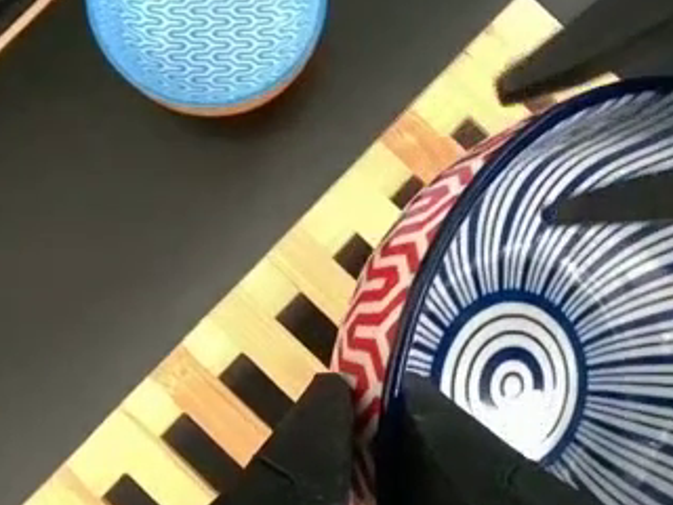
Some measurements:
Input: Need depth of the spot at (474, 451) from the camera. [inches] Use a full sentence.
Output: The camera is separated from the spot at (474, 451) by 3.0 inches.
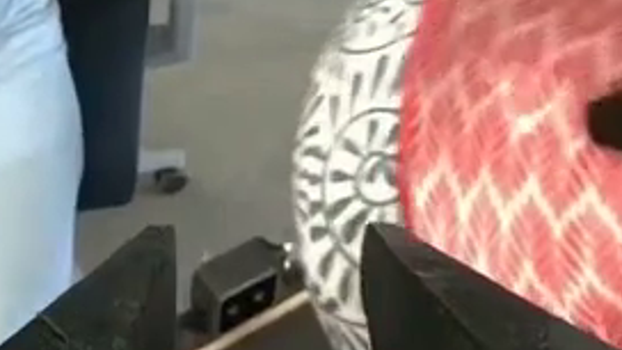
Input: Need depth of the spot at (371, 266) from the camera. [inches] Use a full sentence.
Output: The camera is separated from the spot at (371, 266) by 4.1 inches.
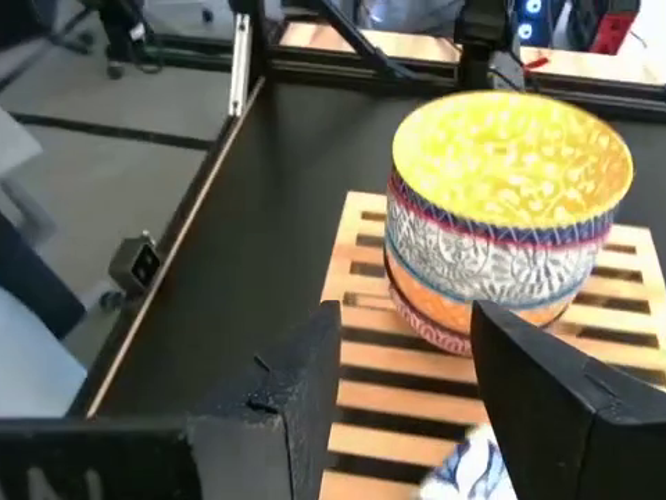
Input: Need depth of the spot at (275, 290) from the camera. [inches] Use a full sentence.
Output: The camera is separated from the spot at (275, 290) by 20.4 inches.
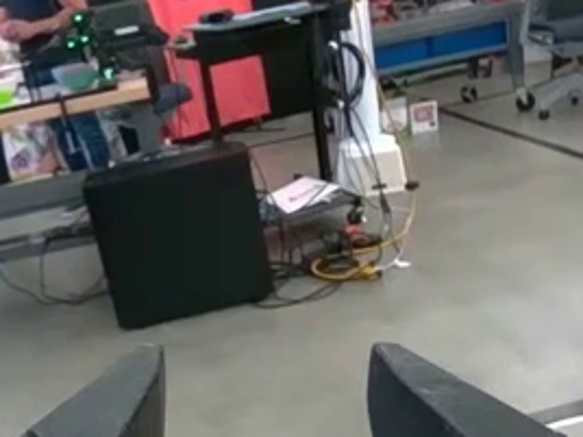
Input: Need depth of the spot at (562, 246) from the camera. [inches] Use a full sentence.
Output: The camera is separated from the spot at (562, 246) by 106.9 inches.
